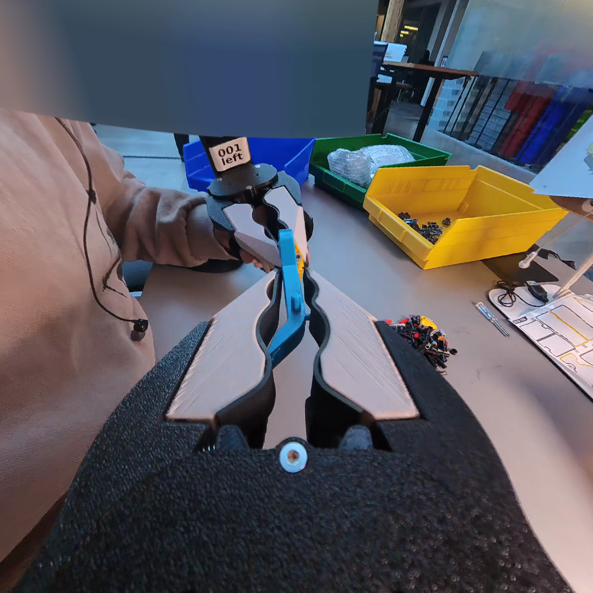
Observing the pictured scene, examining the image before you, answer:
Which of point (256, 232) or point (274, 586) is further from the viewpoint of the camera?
point (256, 232)

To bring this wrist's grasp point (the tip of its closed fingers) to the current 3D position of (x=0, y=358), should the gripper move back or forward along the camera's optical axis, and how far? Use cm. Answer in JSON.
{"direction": "back", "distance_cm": 2.8}

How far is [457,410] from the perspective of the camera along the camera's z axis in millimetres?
65

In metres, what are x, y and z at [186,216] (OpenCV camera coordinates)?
(-0.143, -0.104, 0.324)

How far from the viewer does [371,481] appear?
1.89 inches

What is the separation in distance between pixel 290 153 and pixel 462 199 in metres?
0.46

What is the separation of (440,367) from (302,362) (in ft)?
0.54

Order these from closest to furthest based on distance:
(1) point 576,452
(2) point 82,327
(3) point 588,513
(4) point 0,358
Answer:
(4) point 0,358
(2) point 82,327
(3) point 588,513
(1) point 576,452

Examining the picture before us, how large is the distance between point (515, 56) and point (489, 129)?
2.996 feet

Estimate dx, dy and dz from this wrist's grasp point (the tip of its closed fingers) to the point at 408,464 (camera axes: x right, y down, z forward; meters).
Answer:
(0.023, 0.048, -0.102)

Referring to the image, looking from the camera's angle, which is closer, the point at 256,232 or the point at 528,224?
the point at 256,232

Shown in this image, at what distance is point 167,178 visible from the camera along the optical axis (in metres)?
2.28

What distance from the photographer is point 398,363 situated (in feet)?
0.26

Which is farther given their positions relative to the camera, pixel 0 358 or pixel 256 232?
pixel 256 232

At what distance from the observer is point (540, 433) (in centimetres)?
25.0

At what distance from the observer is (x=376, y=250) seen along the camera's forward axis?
46.6 centimetres

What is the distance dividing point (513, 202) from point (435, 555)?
681 mm

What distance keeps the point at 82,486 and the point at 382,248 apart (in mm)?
488

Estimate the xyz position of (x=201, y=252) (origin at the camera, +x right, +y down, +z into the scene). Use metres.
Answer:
(-0.129, -0.060, 0.338)

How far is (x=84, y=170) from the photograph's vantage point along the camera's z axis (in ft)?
0.78

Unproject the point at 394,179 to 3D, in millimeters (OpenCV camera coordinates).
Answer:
(202, -241, 513)

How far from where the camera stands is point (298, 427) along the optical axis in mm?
234

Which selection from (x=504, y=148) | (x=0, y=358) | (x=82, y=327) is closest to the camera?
(x=0, y=358)

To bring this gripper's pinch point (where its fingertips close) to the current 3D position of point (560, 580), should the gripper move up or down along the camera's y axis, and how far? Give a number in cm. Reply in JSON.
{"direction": "down", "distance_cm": 6.0}

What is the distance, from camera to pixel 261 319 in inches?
3.80

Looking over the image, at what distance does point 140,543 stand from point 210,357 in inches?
1.74

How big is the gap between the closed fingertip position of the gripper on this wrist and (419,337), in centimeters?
23.3
